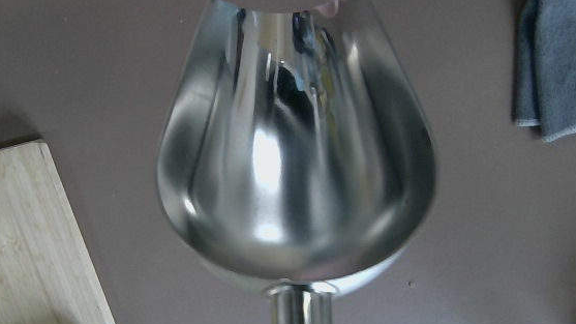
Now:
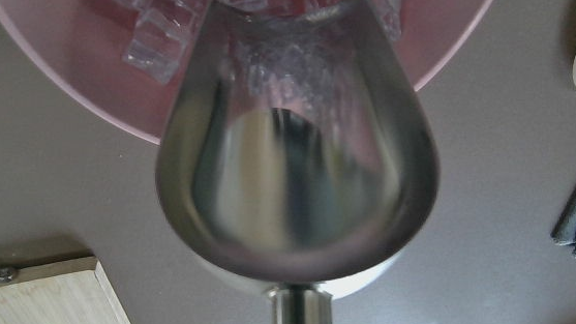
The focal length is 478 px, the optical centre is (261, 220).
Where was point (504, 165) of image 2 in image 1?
[431, 24]
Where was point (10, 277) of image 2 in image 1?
out of view
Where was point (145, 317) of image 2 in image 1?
[98, 231]
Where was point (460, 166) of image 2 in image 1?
[388, 26]
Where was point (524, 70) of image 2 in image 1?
out of view
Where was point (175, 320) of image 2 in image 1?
[131, 237]
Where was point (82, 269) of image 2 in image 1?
[27, 144]
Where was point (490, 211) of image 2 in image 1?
[436, 83]
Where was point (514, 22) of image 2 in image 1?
out of view
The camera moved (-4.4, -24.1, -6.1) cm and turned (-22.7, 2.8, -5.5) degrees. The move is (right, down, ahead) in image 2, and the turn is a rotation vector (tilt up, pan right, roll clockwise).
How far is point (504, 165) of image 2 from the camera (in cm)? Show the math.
Same point in image 1: (431, 24)
Lens distortion: small
With the camera's turn undone = (431, 24) rotated by (22.7, -2.8, 5.5) degrees = (484, -225)
Parallax in y = -225 − 165 = -390 px
Pixels from centre = -225 − 220 = -445 px
Depth = (focal length × move down − pixels from centre × move ahead) / parallax = (478 × (-24.1) − (-445) × (-6.1)) / (-390) = (-11519.8 − 2714.5) / (-390) = -14234.3 / (-390) = 36.5 cm
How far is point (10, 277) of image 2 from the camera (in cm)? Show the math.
Same point in image 1: out of view, so can't triangulate
Depth by eye ≈ 35.5 cm
